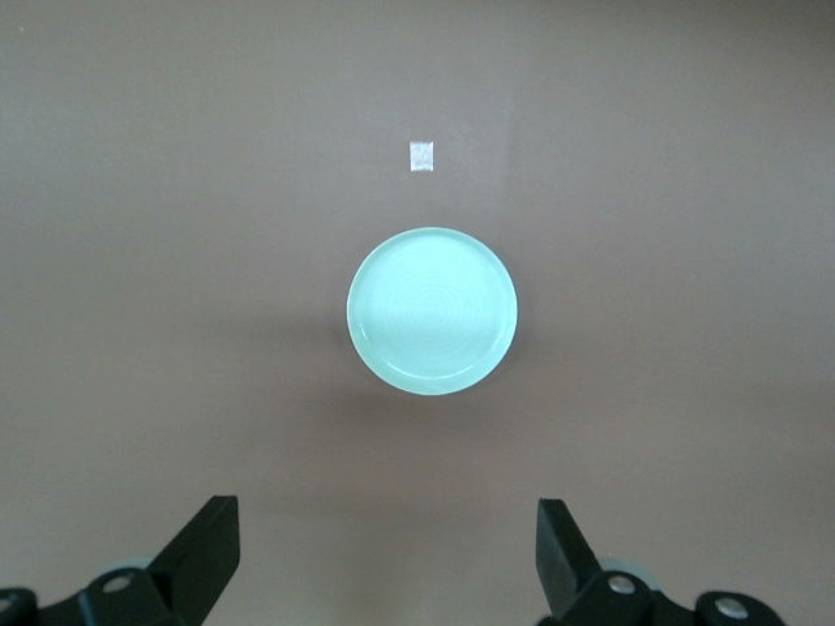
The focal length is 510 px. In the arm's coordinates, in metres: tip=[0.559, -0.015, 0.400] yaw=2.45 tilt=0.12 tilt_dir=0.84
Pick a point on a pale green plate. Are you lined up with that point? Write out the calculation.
Pale green plate: at (431, 296)
Where the gripper would land: (413, 298)
Offset right in the image ≈ 0.019 m
Offset up in the image ≈ 0.002 m
Image right, in the arm's axes = (cos(yaw), sin(yaw)) = (cos(2.45), sin(2.45)) = (-0.770, 0.638)
Image up, in the arm's axes = (-sin(yaw), cos(yaw)) = (-0.638, -0.770)
Move = offset right * image right + offset up * image up = 0.019 * (-0.770, 0.638) + 0.002 * (-0.638, -0.770) = (-0.016, 0.011) m
New position = tip + move = (0.559, -0.015) + (-0.016, 0.011) = (0.543, -0.004) m
Distance to move = sqrt((-0.016)^2 + 0.011^2) = 0.019 m
Lined up (within 0.02 m)? 0.019 < 0.02, so yes
